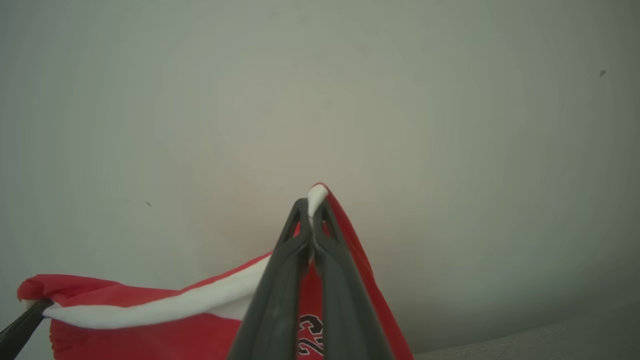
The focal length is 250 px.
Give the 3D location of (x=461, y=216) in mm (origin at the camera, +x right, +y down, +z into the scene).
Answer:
(206, 59, 357)

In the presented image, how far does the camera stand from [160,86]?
28.4cm

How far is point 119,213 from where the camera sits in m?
0.36

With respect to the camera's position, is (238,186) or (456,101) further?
(238,186)

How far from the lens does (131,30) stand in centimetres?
29.1

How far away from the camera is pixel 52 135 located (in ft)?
0.99

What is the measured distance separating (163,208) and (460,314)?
52.0 cm

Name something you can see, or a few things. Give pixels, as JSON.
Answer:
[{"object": "garment", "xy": [150, 335]}]

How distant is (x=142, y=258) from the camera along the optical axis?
1.324 ft

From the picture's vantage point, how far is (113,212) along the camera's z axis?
0.36 meters

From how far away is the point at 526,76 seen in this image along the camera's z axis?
28.4cm

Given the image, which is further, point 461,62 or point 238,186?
point 238,186

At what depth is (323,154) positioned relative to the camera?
321mm

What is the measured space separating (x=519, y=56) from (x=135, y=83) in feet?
1.48

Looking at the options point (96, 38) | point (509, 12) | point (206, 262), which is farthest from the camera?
point (206, 262)

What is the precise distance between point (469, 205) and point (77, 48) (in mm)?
567

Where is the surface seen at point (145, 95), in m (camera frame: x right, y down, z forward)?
(-0.207, -0.096, 0.286)

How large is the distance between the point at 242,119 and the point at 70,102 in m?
0.22
